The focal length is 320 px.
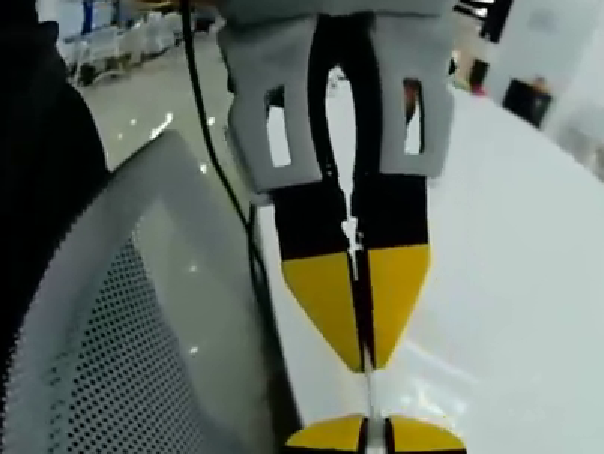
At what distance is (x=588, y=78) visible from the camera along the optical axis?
1.577 metres

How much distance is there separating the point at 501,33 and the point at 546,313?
3.166 metres

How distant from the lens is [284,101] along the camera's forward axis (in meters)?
0.100

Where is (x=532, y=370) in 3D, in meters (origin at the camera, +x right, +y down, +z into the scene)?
(0.226, 0.143, 0.233)

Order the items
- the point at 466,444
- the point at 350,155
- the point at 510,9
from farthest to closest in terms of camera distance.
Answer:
the point at 510,9 → the point at 350,155 → the point at 466,444

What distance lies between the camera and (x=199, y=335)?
239 mm

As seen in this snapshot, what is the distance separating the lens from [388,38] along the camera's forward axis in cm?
9.2

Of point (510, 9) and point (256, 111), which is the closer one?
point (256, 111)

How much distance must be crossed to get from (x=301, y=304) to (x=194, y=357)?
0.166m

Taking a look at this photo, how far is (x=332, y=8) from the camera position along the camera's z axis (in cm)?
8.7

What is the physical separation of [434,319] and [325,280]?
0.229m

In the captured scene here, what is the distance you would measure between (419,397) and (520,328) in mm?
158

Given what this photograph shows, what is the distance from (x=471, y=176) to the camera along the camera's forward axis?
1.800ft

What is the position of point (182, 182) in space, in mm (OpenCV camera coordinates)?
(-99, -37, 248)

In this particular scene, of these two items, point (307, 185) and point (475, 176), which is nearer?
point (307, 185)

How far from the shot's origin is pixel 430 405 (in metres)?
0.213

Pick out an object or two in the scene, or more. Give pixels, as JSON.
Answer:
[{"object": "resealable bag", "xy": [368, 396]}]

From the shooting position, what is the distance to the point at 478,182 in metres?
0.532
